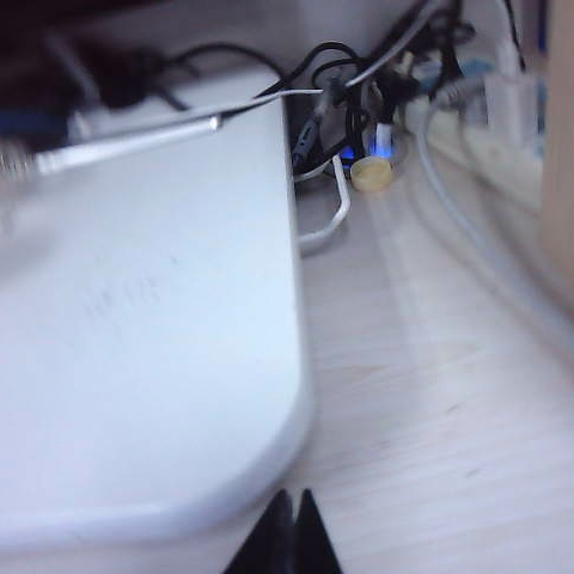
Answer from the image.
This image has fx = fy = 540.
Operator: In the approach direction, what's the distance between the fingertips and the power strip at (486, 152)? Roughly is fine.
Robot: 31 cm
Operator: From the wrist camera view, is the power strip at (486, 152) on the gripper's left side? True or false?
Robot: False
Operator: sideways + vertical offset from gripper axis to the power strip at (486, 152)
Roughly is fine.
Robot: Right: 10 cm; down: 4 cm
